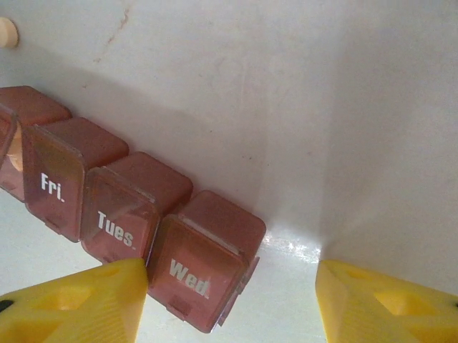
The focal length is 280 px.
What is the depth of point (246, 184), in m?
0.094
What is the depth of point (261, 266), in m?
0.102
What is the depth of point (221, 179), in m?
0.097
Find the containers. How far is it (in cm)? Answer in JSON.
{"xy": [204, 264], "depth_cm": 8.1}
